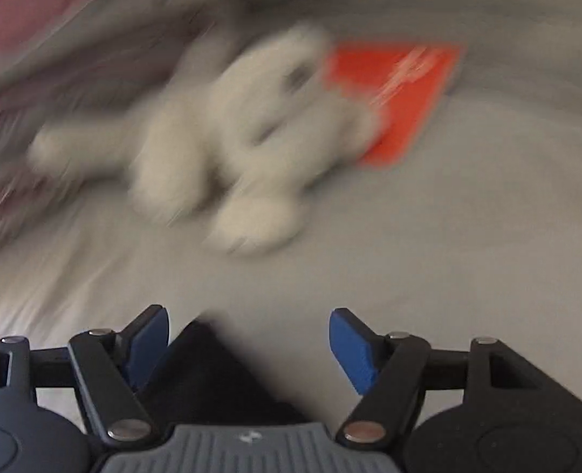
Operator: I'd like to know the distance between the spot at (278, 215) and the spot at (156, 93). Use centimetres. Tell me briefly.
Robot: The distance of the spot at (278, 215) from the spot at (156, 93) is about 18.4 centimetres.
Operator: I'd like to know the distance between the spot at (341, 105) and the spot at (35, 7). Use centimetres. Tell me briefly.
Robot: The distance of the spot at (341, 105) from the spot at (35, 7) is about 27.4 centimetres.
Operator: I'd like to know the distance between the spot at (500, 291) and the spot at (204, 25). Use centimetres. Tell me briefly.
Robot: The distance of the spot at (500, 291) from the spot at (204, 25) is about 46.6 centimetres.
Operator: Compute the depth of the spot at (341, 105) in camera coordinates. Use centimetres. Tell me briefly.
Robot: Along the camera's viewing axis, the spot at (341, 105) is 30.6 centimetres out.
